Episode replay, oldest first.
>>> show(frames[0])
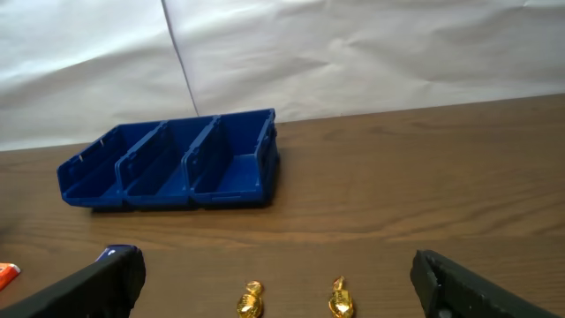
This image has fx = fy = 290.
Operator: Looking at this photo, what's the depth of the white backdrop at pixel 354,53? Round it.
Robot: 53 cm
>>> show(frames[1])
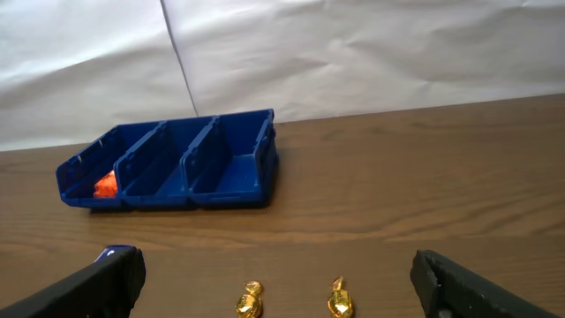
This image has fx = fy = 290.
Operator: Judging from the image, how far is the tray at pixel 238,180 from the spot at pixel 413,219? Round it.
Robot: 25 cm
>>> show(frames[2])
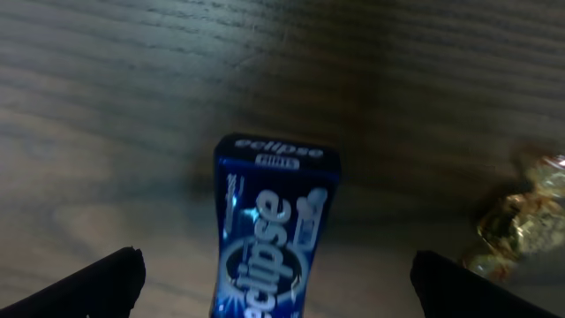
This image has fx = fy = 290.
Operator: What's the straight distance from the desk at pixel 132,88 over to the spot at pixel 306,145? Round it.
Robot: 6 cm
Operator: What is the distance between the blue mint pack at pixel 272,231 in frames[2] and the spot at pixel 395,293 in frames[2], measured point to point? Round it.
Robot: 8 cm
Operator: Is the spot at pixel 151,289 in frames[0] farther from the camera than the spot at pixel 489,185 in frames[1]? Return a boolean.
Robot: false
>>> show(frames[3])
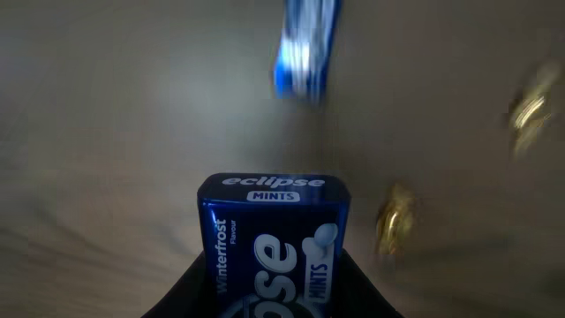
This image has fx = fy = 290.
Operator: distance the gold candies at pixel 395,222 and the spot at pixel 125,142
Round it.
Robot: 23 cm
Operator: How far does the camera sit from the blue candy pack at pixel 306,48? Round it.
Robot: 22 cm
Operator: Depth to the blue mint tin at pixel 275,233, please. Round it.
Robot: 6 cm
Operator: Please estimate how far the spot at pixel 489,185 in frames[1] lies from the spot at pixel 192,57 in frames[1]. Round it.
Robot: 53 cm
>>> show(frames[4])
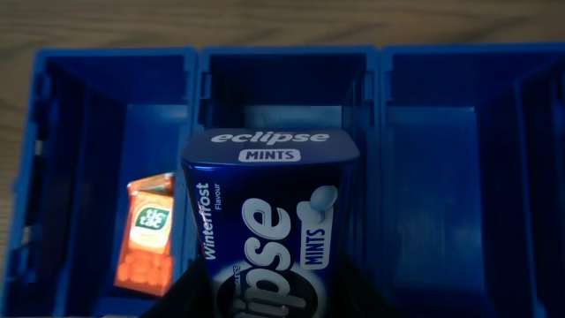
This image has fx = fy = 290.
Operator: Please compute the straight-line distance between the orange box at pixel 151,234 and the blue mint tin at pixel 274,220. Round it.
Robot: 15 cm
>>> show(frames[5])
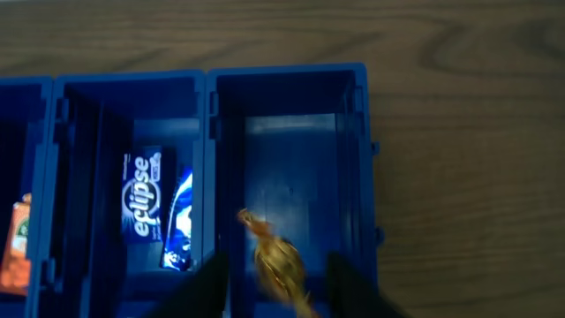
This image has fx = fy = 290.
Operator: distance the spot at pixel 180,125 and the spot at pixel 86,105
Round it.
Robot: 7 cm
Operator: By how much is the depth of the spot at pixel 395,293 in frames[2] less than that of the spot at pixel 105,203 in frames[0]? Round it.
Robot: 28 cm
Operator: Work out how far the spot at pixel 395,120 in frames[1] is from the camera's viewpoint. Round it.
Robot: 55 cm
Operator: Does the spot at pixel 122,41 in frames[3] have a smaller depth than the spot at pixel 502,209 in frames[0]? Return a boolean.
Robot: true
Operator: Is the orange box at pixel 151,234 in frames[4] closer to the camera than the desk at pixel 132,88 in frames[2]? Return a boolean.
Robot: false
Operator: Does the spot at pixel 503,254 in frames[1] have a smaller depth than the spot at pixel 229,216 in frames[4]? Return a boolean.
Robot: false
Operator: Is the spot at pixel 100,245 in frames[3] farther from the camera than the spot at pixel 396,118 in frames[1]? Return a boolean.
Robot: false
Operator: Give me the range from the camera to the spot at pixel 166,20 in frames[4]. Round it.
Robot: 26 cm
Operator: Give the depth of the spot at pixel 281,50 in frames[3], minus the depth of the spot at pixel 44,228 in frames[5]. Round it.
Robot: 5 cm
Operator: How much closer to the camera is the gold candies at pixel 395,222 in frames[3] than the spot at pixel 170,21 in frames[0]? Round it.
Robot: 29 cm
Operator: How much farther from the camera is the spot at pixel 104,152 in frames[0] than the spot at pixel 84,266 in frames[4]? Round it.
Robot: 28 cm
